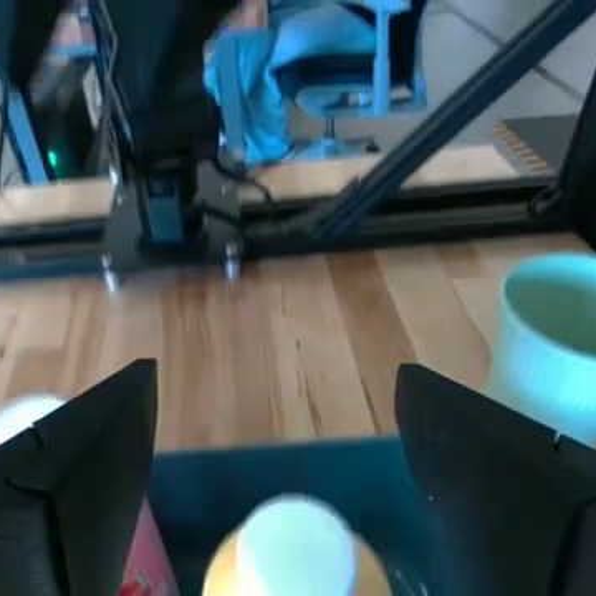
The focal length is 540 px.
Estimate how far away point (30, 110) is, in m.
1.452
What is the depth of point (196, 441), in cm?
34.2
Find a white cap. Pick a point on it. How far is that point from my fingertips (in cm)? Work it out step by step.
Where the fingertips would meet: at (281, 396), depth ~ 11.0 cm
White cap: at (297, 538), depth ~ 12.2 cm
Forward = object depth - fingertip depth = 12.2 - 11.0 = 1.2 cm
Right of the fingertips ~ 0.5 cm
Down from the fingertips ~ 3.5 cm
Straight-line distance = sqrt(forward**2 + right**2 + down**2) = sqrt(1.2**2 + 0.5**2 + 3.5**2) = 3.7 cm
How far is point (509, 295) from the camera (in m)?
0.274
